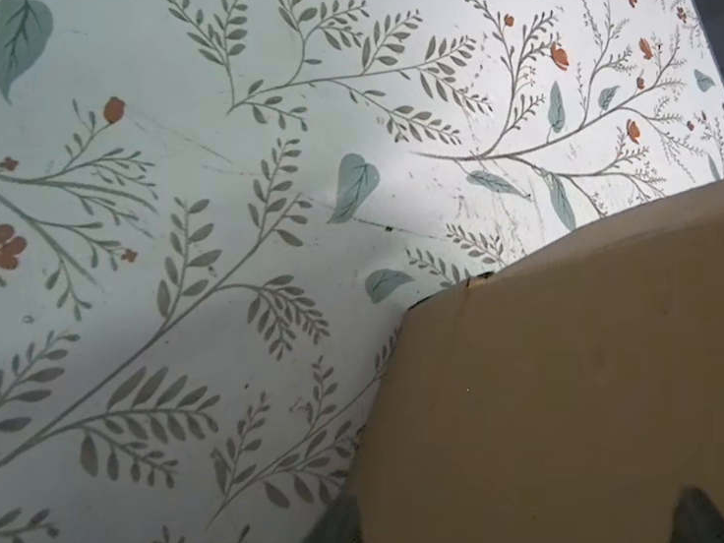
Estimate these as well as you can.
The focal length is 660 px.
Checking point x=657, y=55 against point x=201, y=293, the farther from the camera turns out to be point x=657, y=55.
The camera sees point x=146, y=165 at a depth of 23.6 cm.
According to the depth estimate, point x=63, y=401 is 21.5 cm from the camera.
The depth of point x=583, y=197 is 35.9 cm.
